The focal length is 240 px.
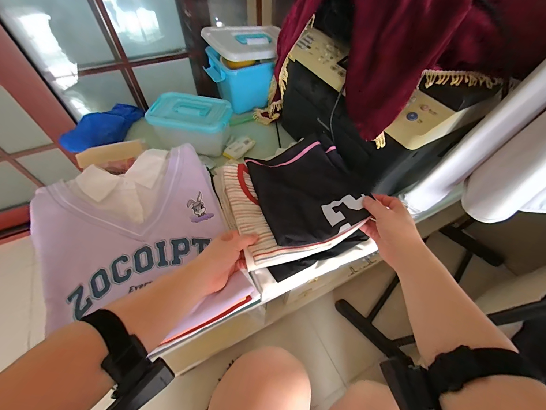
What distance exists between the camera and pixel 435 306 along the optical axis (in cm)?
25.2

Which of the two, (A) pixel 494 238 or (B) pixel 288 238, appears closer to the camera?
(B) pixel 288 238

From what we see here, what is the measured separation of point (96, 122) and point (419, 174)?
839mm

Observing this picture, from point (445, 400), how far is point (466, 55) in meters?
0.437

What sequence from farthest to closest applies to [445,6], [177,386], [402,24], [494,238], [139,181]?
[494,238] → [177,386] → [139,181] → [402,24] → [445,6]

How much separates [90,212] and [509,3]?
700 mm

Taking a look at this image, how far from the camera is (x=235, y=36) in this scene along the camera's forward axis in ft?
2.250

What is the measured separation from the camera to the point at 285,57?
0.561 m

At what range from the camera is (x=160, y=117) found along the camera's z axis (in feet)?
1.936

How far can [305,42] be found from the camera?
540 mm

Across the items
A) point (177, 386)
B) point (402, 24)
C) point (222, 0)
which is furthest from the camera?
point (222, 0)

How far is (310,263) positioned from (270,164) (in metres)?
0.245

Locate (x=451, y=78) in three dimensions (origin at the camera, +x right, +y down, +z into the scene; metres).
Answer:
(0.278, -0.197, 0.367)

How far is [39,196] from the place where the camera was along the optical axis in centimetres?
40.5

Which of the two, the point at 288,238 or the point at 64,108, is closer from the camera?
the point at 288,238

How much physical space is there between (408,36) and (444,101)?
0.111m

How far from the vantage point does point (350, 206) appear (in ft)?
1.345

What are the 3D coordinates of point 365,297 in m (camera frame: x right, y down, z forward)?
(0.321, 0.321, 0.821)

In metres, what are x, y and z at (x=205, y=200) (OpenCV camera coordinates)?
(-0.127, -0.009, 0.446)

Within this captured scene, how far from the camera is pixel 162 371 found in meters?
0.280

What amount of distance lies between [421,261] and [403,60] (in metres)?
0.297

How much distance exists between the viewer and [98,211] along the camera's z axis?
0.401 meters
